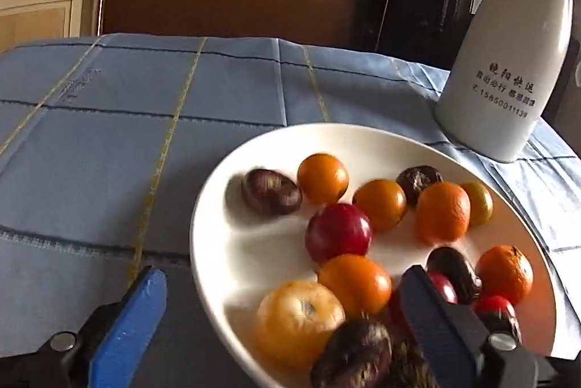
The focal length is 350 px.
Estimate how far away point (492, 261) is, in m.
0.20
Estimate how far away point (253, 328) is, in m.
0.16
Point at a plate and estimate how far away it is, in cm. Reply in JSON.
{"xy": [244, 256], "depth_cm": 20.8}
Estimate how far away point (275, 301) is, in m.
0.15
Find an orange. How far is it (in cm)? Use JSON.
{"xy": [444, 206], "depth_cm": 22.2}
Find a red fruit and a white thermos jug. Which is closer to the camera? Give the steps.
Red fruit: at (339, 230), depth: about 19.8 cm
White thermos jug: at (508, 64), depth: about 32.8 cm
Depths: 19.8 < 32.8
Closer to the camera: red fruit
